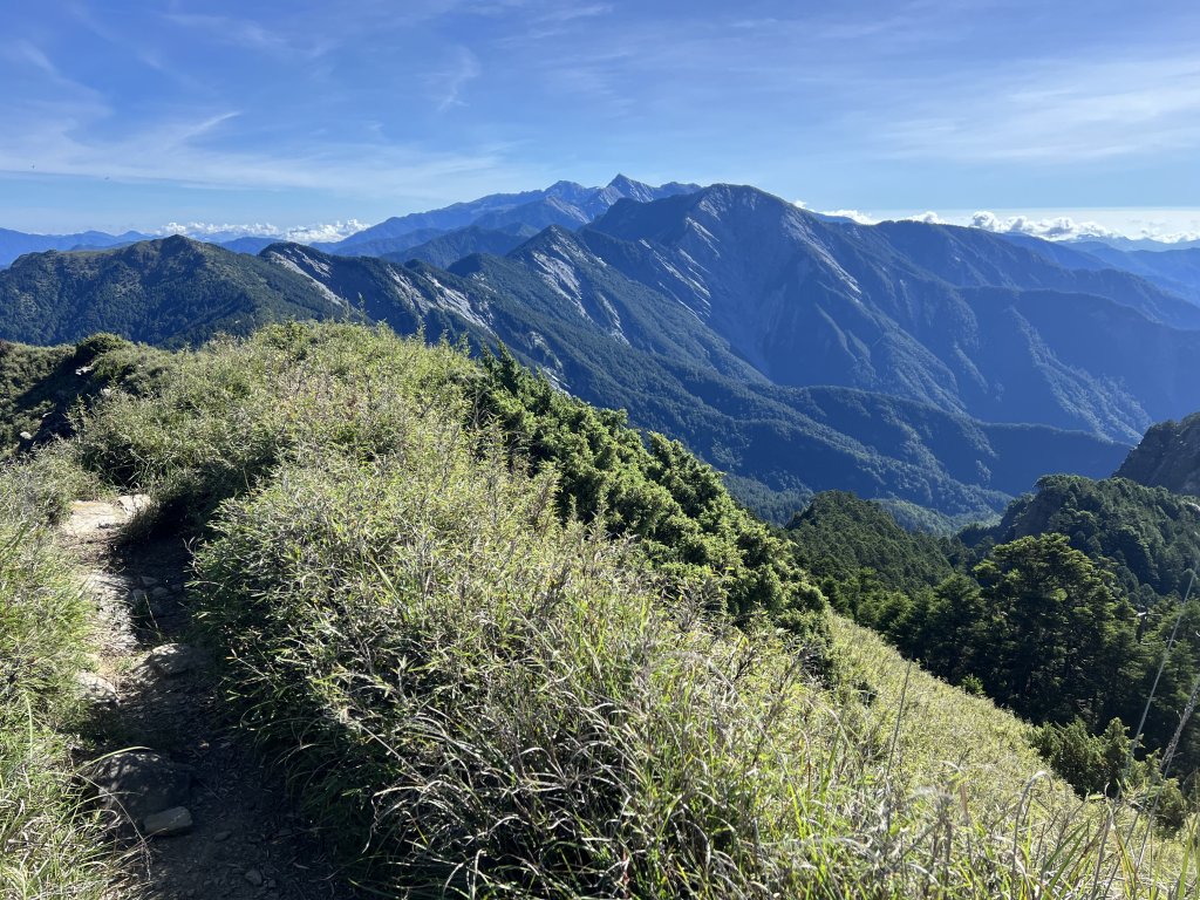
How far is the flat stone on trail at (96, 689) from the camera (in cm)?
466.0
